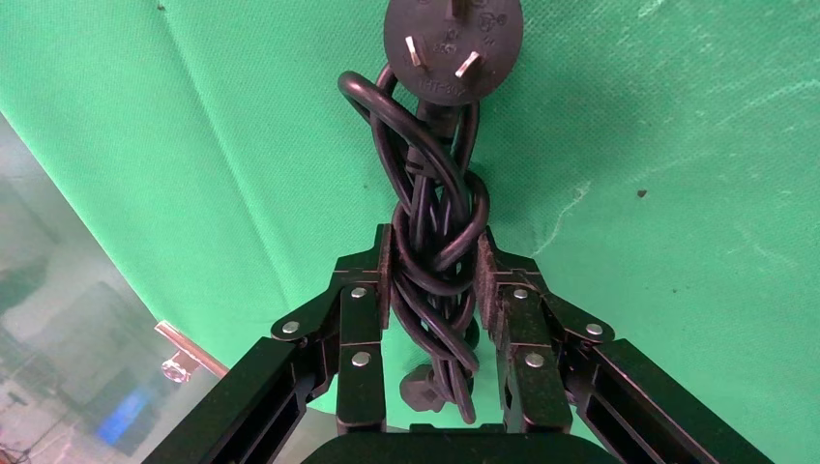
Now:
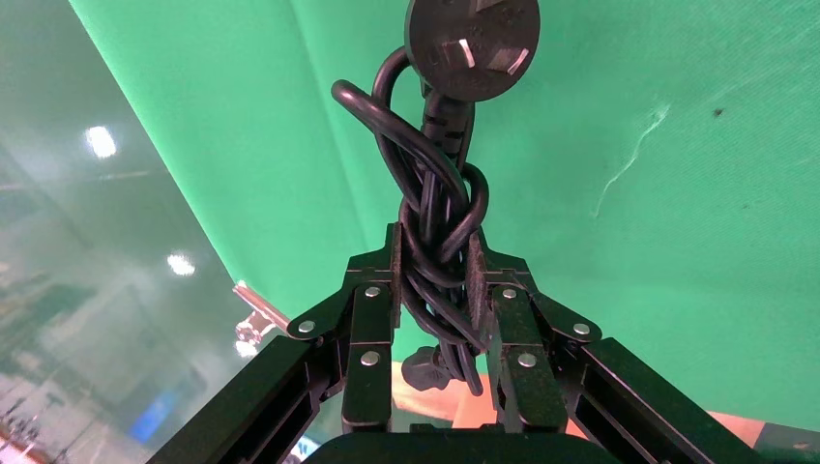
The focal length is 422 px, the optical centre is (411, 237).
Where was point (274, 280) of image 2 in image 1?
[196, 322]
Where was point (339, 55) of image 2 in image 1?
[232, 102]
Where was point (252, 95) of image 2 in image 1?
[147, 136]
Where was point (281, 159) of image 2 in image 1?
[187, 204]
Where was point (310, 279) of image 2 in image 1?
[234, 324]
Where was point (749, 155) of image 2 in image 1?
[678, 239]
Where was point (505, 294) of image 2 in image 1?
on the gripper
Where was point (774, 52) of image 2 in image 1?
[697, 136]
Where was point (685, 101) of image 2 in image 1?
[606, 178]
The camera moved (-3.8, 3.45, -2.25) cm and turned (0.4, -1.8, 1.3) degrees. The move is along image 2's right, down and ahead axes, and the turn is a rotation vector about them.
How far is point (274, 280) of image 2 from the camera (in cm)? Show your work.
Match in image 1: (196, 322)
Lens distortion: small
Without the rotation = (196, 322) rotated by (-0.4, 1.8, -1.3) degrees = (214, 328)
Shift in x = 214 - 274 = -60 px
Pixels from centre = 214 - 411 = -197 px
Depth = (focal length * move right - pixels from centre * move ahead) / shift = (422 * (-3.8) - (-197) * (-2.25)) / (-60) = (-1603.6 - 443.25) / (-60) = -2046.85 / (-60) = 34.1 cm
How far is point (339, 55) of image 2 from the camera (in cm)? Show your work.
Match in image 1: (232, 102)
Lens distortion: small
Without the rotation = (232, 102) rotated by (-0.4, 1.8, -1.3) degrees = (245, 111)
Shift in x = 245 - 339 = -94 px
Pixels from centre = 245 - 411 = -166 px
Depth = (focal length * move right - pixels from centre * move ahead) / shift = (422 * (-3.8) - (-166) * (-2.25)) / (-94) = (-1603.6 - 373.5) / (-94) = -1977.1 / (-94) = 21.0 cm
